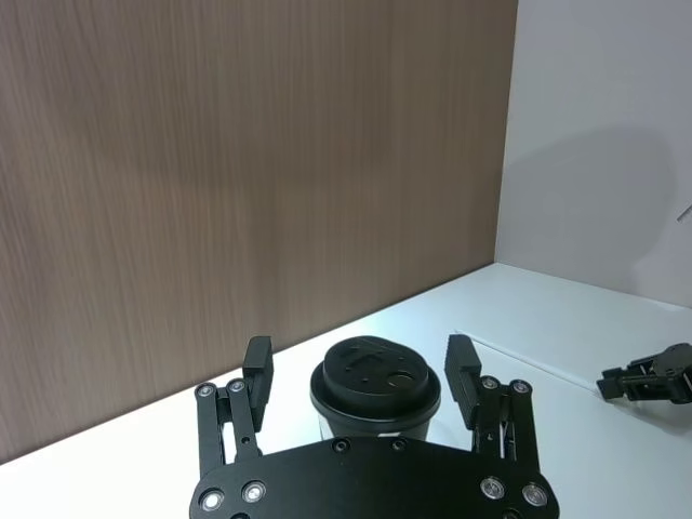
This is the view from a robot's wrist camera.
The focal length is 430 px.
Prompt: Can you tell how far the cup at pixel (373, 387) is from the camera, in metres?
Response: Approximately 0.271 m

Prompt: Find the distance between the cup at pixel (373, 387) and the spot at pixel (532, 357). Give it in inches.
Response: Approximately 12.8 in

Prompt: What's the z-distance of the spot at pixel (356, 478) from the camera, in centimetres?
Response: Approximately 10.8 cm

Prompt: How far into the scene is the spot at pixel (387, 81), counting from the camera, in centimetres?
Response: Approximately 53.3 cm

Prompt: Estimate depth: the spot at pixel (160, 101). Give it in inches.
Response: Approximately 14.4 in

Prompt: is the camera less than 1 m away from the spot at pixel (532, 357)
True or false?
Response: True

